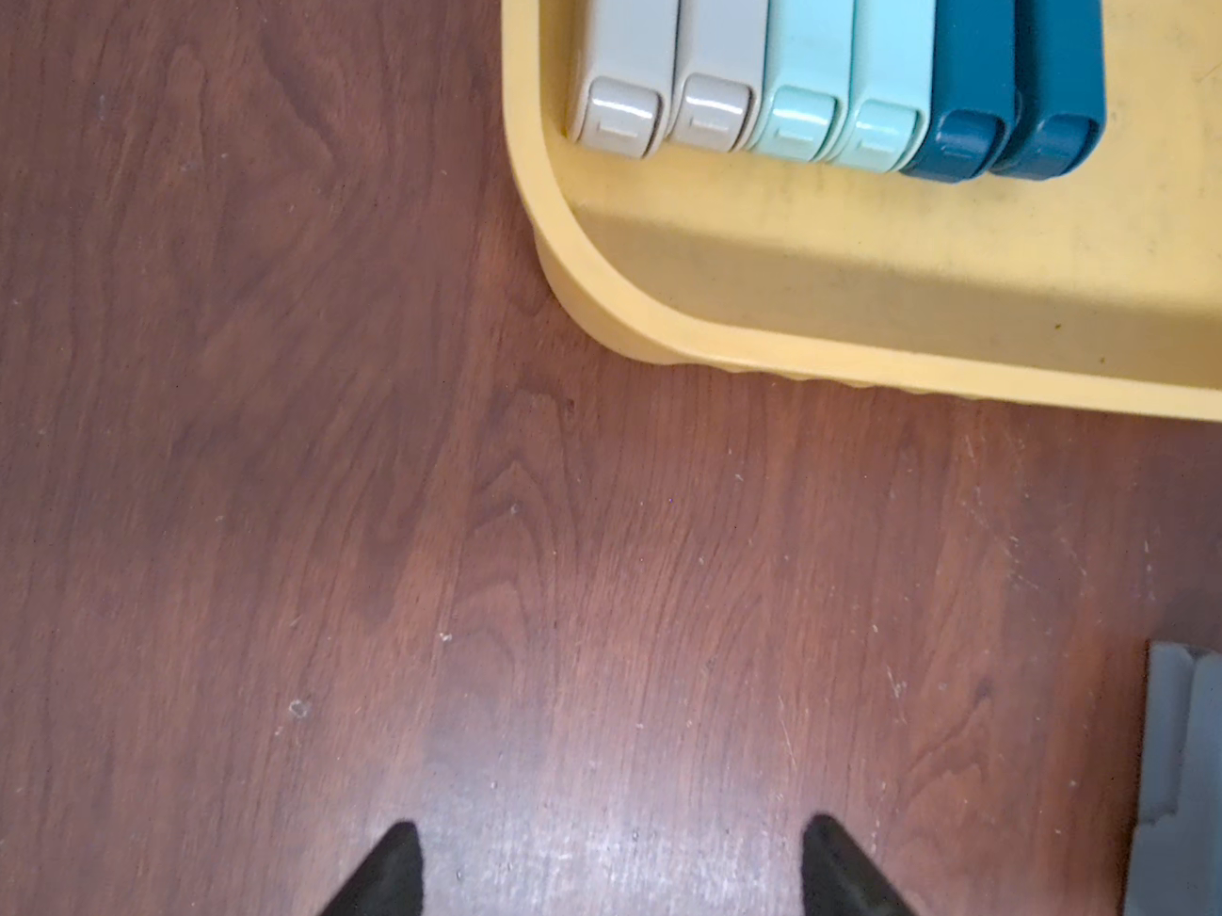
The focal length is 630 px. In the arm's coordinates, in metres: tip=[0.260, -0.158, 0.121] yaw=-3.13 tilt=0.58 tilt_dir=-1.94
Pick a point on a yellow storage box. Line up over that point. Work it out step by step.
Yellow storage box: at (904, 289)
Spot straight below the gripper: (544, 660)
Gap right in the picture ≈ 0.131 m
Gap up in the picture ≈ 0.119 m
Picture right, in the arm's axes = (cos(yaw), sin(yaw)) = (cos(-3.13), sin(-3.13)) = (-1.000, -0.012)
Picture up, in the arm's axes = (-sin(yaw), cos(yaw)) = (0.012, -1.000)
Move = gap right × picture right + gap up × picture up = 0.131 × (-1.000, -0.012) + 0.119 × (0.012, -1.000) = (-0.130, -0.121) m
New position = tip + move = (0.260, -0.158) + (-0.130, -0.121) = (0.130, -0.279) m
Length of the move = √((-0.130)² + (-0.121)²) = 0.178 m
Lined up before the move (within 0.02 m)? 0.178 ≥ 0.02, so no
